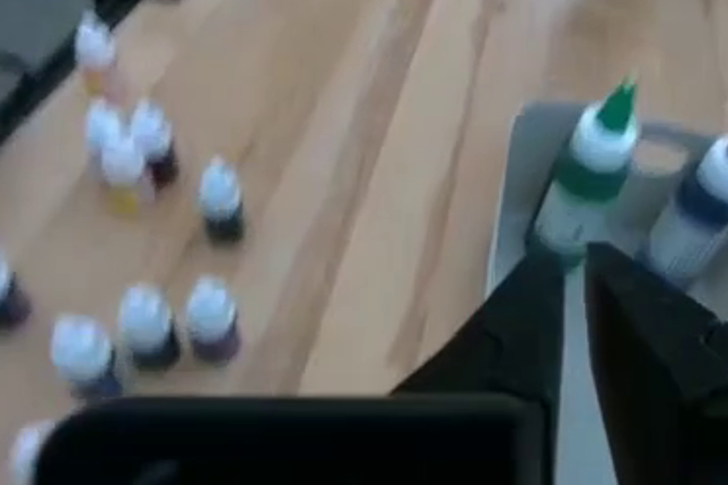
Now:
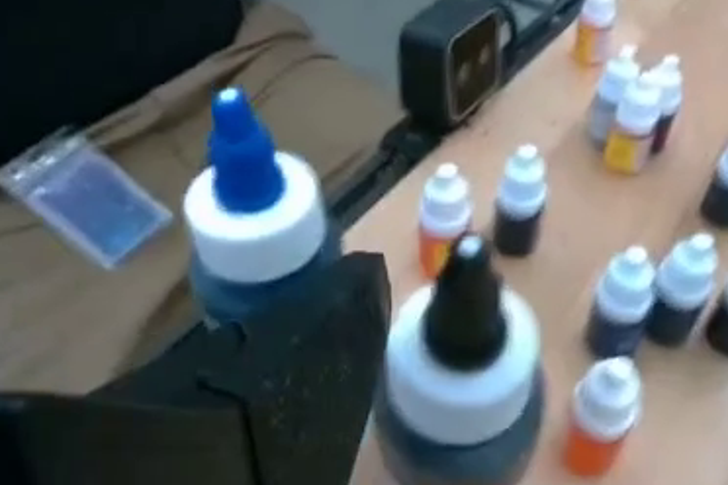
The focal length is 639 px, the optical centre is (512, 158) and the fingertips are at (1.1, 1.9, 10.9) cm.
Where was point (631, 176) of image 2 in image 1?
[140, 212]
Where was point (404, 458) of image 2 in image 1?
out of view
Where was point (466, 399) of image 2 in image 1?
out of view
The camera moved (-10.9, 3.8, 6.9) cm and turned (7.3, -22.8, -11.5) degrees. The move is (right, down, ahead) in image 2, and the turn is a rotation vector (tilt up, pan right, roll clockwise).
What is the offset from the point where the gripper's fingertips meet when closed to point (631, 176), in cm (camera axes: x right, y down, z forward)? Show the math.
Match in image 1: (140, 212)
Lens distortion: small
With the camera's turn undone = (140, 212) rotated by (-7.3, 22.8, 11.5) degrees = (415, 240)
Parallax in x = 415 - 631 = -216 px
Pixels from centre = 415 - 512 = -97 px
Depth = (focal length * move right - pixels from centre * move ahead) / parallax = (639 * (-10.9) - (-97) * 6.9) / (-216) = (-6965.1 - (-669.3)) / (-216) = -6295.8 / (-216) = 29.1 cm
Right of the camera = (x - centre x) * depth / focal length = (631 - 512) * 29.1 / 639 = 5.4 cm
Down from the camera = (y - centre y) * depth / focal length = (176 - 158) * 29.1 / 639 = 0.8 cm
Offset = (right, down, depth) - fingertips = (5.4, 0.8, 29.1) - (1.1, 1.9, 10.9) = (4.3, -1.1, 18.2) cm
If I closed now, would that point be between the fingertips? no
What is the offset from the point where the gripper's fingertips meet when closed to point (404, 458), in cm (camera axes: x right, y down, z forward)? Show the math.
Match in image 1: out of view, so can't triangulate
Depth by eye ≈ 11.9 cm
Right of the camera = (x - centre x) * depth / focal length = (404 - 512) * 11.9 / 639 = -2.0 cm
Down from the camera = (y - centre y) * depth / focal length = (458 - 158) * 11.9 / 639 = 5.6 cm
Offset = (right, down, depth) - fingertips = (-2.0, 5.6, 11.9) - (1.1, 1.9, 10.9) = (-3.1, 3.7, 1.0) cm
If I closed now, would that point be between the fingertips? no
